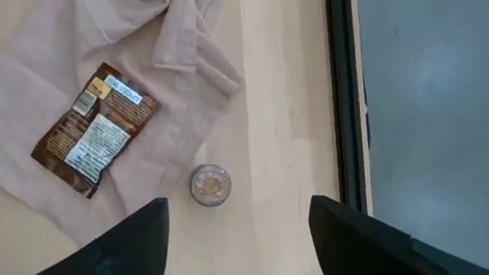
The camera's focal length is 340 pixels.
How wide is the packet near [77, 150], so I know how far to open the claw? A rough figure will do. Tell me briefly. About 7 cm across.
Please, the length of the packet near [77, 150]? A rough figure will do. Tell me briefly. Around 12 cm long.
